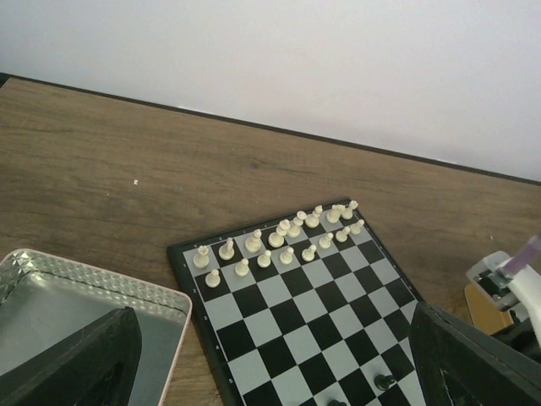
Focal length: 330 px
Operator: In this picture, how far from the camera is the point at [106, 277] in centimetres? Reply in plain English.
Robot: That's 31.5 cm.
Operator: Is the gap between the camera and the point at [183, 206] smaller than 30 cm?
Robot: No
Operator: Distance of the point at [85, 82] from the lens in centimetres? Reply in plain English.
Robot: The camera is 52.7 cm from the point at [85, 82].
Operator: What depth would a depth sensor at the camera report for the point at [95, 79] in centimetres? Reply in plain English.
Robot: Its depth is about 52.5 cm.
Operator: For this image, determine the depth of the point at [108, 117]. [centimetres] Reply in plain English.
Robot: About 49.4 cm.
Operator: depth of the point at [258, 46]
[centimetres] Reply in plain English.
Robot: Depth: 49.8 cm.
Operator: The point at [219, 122] is how far from the camera in centimetres? Reply in plain English.
Robot: That's 55.9 cm.
